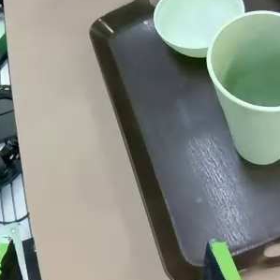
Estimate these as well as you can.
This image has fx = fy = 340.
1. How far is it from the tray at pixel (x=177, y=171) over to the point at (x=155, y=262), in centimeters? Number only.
10.6
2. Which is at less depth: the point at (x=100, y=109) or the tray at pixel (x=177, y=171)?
tray at pixel (x=177, y=171)
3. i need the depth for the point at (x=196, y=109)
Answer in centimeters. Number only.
40.4
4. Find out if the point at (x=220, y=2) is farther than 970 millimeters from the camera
No
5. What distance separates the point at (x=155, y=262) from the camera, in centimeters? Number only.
36.2
